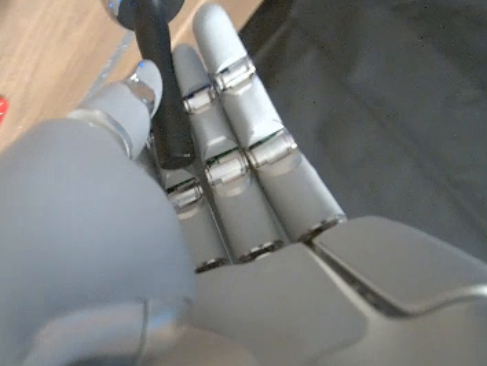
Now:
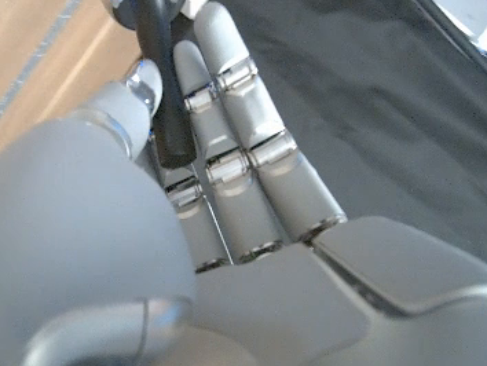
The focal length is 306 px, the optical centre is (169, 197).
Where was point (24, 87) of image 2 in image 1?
[127, 52]
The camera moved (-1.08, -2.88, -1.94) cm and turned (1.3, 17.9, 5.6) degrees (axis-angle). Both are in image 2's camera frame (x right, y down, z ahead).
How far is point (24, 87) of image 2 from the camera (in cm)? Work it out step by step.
Same point in image 1: (127, 52)
Lens distortion: small, but non-square pixels can throw off triangulation
Depth by eye ≈ 41.5 cm
